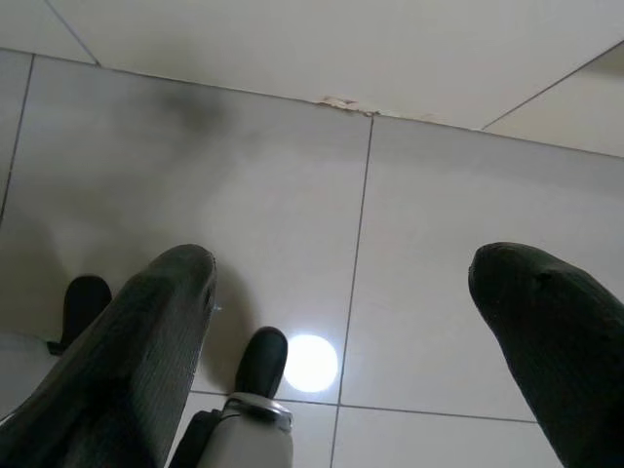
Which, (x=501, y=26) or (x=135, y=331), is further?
(x=501, y=26)

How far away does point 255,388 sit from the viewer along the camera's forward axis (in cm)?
61.4

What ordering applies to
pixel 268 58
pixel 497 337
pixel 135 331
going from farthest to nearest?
pixel 268 58 > pixel 497 337 > pixel 135 331

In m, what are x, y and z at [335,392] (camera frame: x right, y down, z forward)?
(0.041, 0.279, 0.672)

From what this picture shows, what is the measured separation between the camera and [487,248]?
0.315ft

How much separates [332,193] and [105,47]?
408 millimetres

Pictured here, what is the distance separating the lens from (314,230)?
69.0cm

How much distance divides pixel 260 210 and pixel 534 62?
0.446m

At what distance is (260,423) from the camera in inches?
12.06

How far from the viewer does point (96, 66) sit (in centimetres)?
66.5

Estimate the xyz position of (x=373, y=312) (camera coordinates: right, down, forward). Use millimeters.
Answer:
(109, 145, 691)

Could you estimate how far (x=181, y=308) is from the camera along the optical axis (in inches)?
3.04

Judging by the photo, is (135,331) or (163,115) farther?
(163,115)

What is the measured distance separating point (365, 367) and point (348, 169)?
35.0 cm

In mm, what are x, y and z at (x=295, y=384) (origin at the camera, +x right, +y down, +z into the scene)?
(-28, 263, 665)

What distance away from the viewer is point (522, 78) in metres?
0.492

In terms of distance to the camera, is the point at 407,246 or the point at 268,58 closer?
the point at 268,58

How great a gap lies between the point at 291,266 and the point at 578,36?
0.493 meters

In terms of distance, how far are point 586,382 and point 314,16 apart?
1.421ft

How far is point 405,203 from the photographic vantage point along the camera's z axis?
713 millimetres

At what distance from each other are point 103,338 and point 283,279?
620 mm

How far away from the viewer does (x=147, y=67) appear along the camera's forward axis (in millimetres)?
599

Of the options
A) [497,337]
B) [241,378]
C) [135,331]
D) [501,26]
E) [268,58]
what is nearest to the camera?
[135,331]
